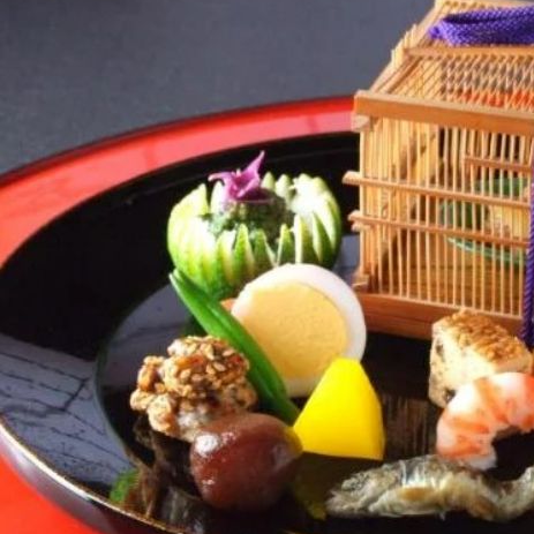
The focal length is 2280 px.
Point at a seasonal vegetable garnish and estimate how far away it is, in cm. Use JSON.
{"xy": [253, 228], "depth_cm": 66.9}
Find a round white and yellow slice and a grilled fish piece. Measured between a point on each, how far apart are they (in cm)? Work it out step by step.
Round white and yellow slice: pixel (302, 322), depth ≈ 63.1 cm
Grilled fish piece: pixel (448, 487), depth ≈ 56.4 cm
Offset in the image plane ≈ 5.5 cm
Depth offset = 63.1 − 56.4 = 6.7 cm
Distance = √(offset in the image plane² + depth offset²) = √(5.5² + 6.7²) = 8.7 cm
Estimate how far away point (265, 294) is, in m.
0.63
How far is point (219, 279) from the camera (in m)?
0.67
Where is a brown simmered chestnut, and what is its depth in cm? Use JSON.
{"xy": [243, 460], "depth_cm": 56.8}
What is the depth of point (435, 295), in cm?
65.6
